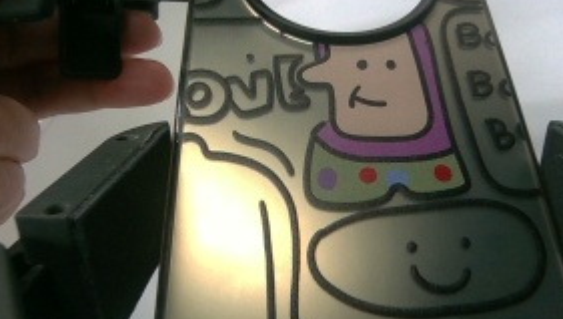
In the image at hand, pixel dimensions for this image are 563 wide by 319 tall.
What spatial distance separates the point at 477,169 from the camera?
0.286 feet

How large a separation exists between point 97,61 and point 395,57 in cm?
12.6

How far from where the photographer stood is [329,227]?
0.285 ft

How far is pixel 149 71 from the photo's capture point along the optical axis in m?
0.187

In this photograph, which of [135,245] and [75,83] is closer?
[135,245]

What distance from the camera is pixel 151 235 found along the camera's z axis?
3.71 inches

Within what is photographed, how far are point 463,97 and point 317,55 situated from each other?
0.035m

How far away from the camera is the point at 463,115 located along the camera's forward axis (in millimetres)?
91

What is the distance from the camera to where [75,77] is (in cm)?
17.8

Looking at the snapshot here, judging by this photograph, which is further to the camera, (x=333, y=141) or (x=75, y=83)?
(x=75, y=83)

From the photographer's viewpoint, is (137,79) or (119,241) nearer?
(119,241)

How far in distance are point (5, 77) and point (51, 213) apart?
137mm

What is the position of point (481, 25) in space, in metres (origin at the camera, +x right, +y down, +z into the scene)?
(0.048, -0.032, 0.100)

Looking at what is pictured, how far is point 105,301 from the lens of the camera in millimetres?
78

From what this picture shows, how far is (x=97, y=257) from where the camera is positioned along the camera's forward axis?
7.4 cm

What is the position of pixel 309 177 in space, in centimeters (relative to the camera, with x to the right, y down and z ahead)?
(0.6, 0.4, 9.0)

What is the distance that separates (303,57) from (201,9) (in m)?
0.029

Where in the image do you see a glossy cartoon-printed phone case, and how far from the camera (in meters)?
(373, 215), 0.086 meters
